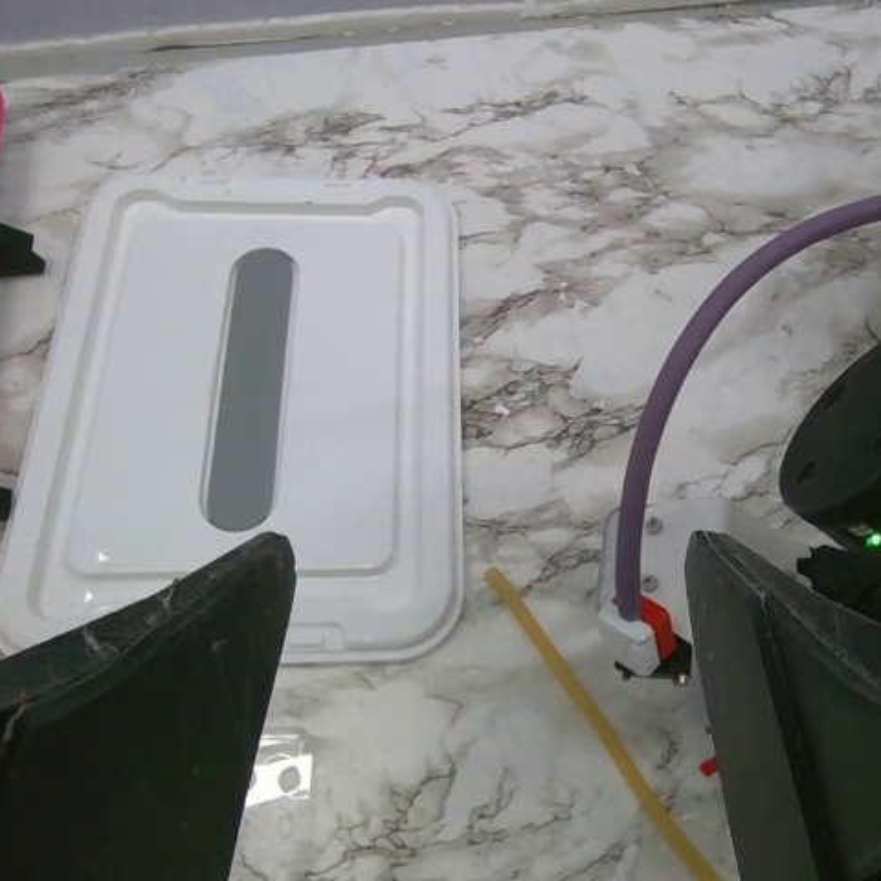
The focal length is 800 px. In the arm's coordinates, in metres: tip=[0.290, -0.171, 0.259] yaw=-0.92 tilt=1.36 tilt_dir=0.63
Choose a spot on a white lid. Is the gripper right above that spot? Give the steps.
White lid: pixel (252, 399)
Where the gripper would land: (460, 741)
Gap right in the image: about -0.114 m
Gap up in the image: about 0.164 m
Image right, in the arm's axes = (cos(yaw), sin(yaw)) = (cos(-0.92), sin(-0.92)) = (0.606, -0.796)
Image up, in the arm's axes = (-sin(yaw), cos(yaw)) = (0.796, 0.606)
Move = gap right * image right + gap up * image up = -0.114 * (0.606, -0.796) + 0.164 * (0.796, 0.606) = (0.061, 0.190) m
New position = tip + move = (0.290, -0.171) + (0.061, 0.190) = (0.351, 0.019) m
Length of the move = sqrt(0.061^2 + 0.190^2) = 0.200 m
Lined up (within 0.02 m)? 0.200 >= 0.02, so no
